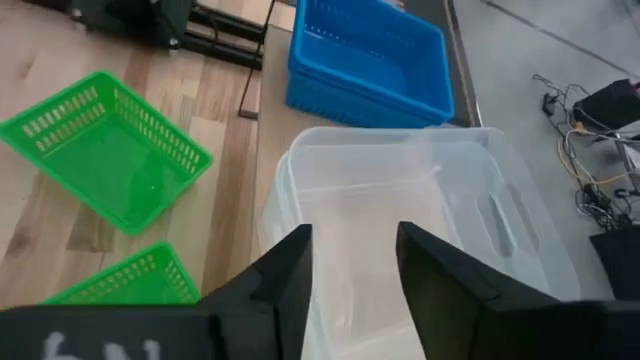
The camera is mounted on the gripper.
Of point (212, 134) and point (275, 46), which is a longer way from the camera?
Point (212, 134)
Say whether point (417, 173) sits closer to the lens than point (143, 76) does.
Yes
Taking depth into account, what's the distance between point (378, 177) and point (360, 92) in millimeters?
Approx. 79 mm
What depth would a depth sensor at the camera report for point (378, 177) in millimeters?
Approx. 303 mm
distance camera point (620, 103)
[millimeters]
Approx. 2471 mm
Find the depth of point (360, 92). [millimeters]
Approx. 278 mm
Say how far point (143, 76) is from point (620, 103). [millimeters]
Approx. 3270 mm
